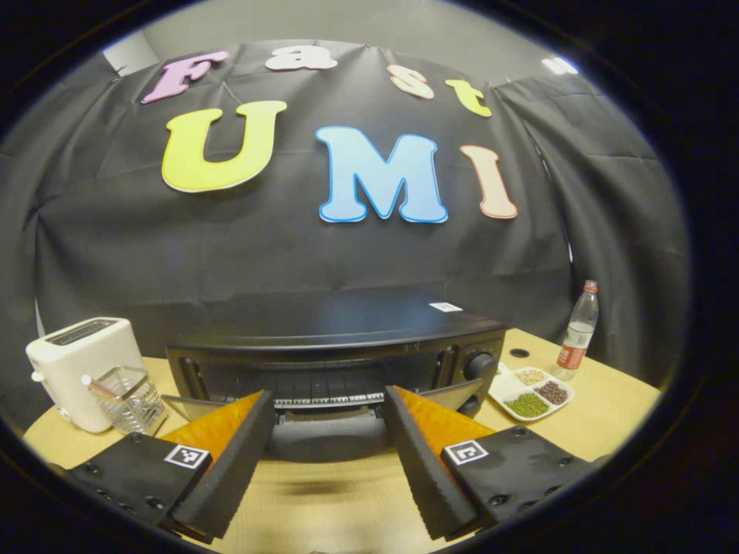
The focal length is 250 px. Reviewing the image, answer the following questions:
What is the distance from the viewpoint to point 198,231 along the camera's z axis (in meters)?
0.461

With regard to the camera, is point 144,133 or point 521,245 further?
point 521,245

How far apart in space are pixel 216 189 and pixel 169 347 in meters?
0.469

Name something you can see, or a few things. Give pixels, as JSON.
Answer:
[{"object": "electric oven", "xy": [334, 362]}]

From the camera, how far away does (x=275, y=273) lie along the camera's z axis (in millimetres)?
533

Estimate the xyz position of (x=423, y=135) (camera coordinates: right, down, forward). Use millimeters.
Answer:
(199, -512, 659)

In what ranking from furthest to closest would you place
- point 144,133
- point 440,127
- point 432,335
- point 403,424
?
point 440,127 → point 144,133 → point 432,335 → point 403,424

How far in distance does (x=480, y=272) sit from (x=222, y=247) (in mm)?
711

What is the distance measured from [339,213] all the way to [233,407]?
53.7cm

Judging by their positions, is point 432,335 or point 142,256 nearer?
point 432,335

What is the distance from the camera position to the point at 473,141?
728 millimetres

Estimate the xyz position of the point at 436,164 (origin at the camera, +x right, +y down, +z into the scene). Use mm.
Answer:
(223, -388, 669)

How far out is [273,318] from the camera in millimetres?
279

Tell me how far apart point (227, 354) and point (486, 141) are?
42.02 inches

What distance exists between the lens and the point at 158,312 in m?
0.430

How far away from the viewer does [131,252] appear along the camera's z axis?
1.281 ft

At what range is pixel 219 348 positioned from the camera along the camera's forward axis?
0.582 ft

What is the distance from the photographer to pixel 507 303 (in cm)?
73.0
